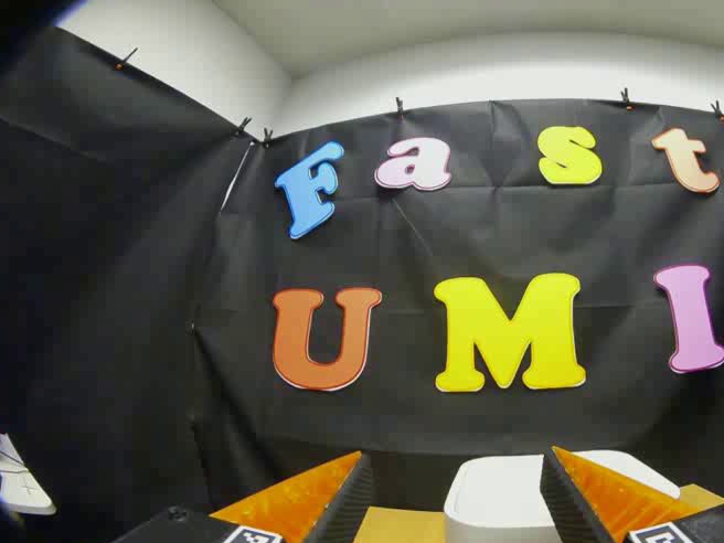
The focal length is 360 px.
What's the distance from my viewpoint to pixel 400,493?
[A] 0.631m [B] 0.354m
A
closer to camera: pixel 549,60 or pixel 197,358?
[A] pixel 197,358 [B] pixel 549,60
A
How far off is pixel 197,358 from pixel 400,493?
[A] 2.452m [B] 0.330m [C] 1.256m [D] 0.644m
D
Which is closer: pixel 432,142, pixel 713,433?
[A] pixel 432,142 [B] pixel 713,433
B
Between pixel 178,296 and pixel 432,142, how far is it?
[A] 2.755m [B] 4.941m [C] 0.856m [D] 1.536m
C
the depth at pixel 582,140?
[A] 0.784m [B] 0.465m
A
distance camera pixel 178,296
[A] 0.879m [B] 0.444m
A
